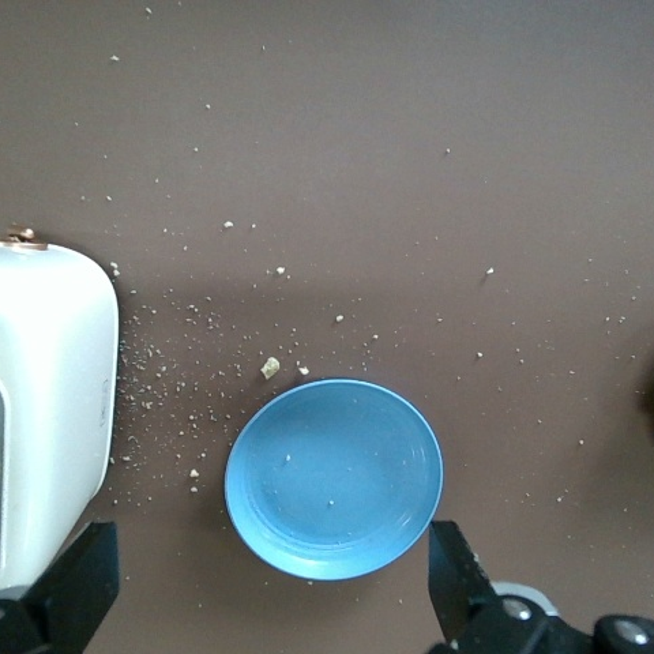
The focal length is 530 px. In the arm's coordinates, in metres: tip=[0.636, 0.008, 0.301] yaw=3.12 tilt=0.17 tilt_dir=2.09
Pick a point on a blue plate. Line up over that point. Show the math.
Blue plate: pixel (335, 470)
Going straight down, the gripper lands at: (265, 323)
Gap right in the image ≈ 0.061 m
Gap up in the image ≈ -0.142 m
Image right, in the arm's axes = (cos(yaw), sin(yaw)) = (cos(3.12), sin(3.12)) = (-1.000, 0.022)
Image up, in the arm's axes = (-sin(yaw), cos(yaw)) = (-0.022, -1.000)
Move = gap right × image right + gap up × image up = 0.061 × (-1.000, 0.022) + (-0.142) × (-0.022, -1.000) = (-0.058, 0.143) m
Target = tip + move = (0.636, 0.008) + (-0.058, 0.143) = (0.578, 0.151) m
Distance to move = √((-0.058)² + 0.143²) = 0.154 m
Already lined up (within 0.02 m)? 0.154 ≥ 0.02, so no
